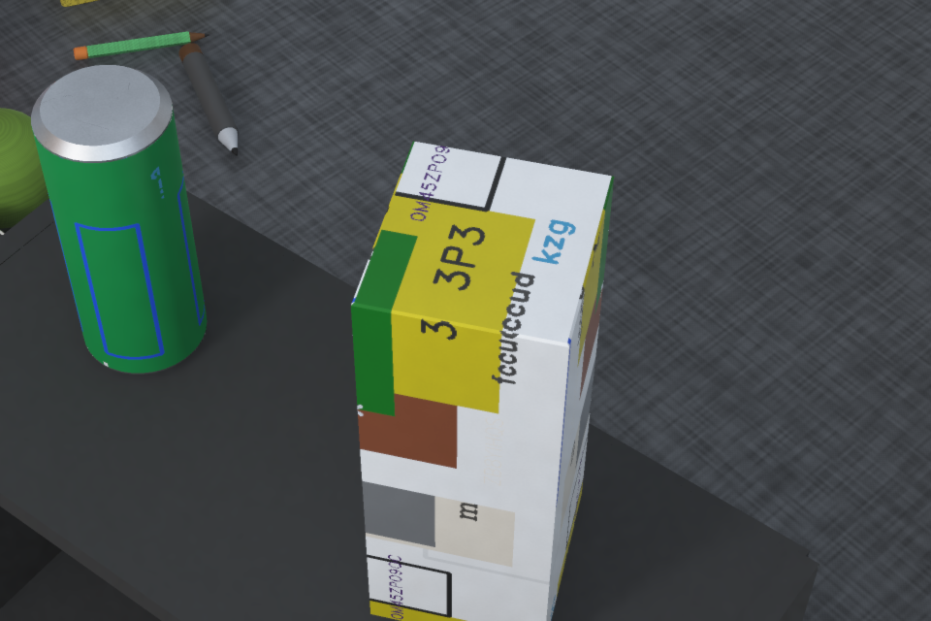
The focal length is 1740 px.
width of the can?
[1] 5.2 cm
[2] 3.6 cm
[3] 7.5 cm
[1]
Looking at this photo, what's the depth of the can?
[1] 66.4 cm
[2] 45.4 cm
[1]
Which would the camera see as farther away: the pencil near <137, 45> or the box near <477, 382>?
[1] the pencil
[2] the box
[1]
